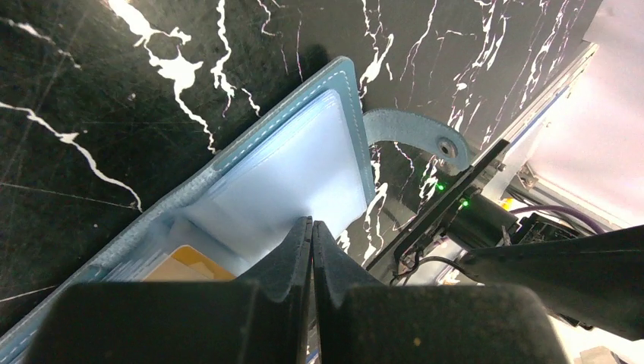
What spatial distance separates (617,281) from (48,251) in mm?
177

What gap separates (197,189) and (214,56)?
40 mm

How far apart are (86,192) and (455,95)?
205mm

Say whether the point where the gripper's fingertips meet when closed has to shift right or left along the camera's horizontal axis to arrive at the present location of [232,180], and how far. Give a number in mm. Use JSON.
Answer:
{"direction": "left", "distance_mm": 25}

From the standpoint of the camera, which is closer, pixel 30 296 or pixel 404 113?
pixel 30 296

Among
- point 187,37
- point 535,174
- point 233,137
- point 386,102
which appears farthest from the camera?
point 535,174

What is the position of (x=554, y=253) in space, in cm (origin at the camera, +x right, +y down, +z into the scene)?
(8.7, 2.5, 11.9)

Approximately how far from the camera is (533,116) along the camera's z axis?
16.71 inches

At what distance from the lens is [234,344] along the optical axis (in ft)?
0.10

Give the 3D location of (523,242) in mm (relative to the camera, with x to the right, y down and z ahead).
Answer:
(204, 56, 320)

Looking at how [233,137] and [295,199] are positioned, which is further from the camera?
[295,199]

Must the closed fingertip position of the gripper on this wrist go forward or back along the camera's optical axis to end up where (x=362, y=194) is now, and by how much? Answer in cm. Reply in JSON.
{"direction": "forward", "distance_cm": 2.3}

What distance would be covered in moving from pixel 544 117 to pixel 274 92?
20.05 inches

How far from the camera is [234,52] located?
8.8cm

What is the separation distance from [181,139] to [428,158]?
19.4cm

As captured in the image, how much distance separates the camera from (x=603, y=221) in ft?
1.91

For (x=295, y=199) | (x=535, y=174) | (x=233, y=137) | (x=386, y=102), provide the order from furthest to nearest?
(x=535, y=174)
(x=386, y=102)
(x=295, y=199)
(x=233, y=137)

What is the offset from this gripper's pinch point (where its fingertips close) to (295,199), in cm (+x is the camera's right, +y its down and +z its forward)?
(-0.6, -1.2, -1.3)

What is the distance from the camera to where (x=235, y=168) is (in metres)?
0.11

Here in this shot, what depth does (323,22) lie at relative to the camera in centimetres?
10.3

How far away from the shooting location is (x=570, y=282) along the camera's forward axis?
122 millimetres

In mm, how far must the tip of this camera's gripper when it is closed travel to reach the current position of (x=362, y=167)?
37

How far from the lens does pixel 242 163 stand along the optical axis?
0.11m

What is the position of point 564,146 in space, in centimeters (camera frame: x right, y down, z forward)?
(42.7, -6.6, 55.7)

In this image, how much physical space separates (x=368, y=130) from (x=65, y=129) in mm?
113

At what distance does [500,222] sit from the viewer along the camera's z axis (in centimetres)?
34.1

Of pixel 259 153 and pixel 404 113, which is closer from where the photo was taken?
pixel 259 153
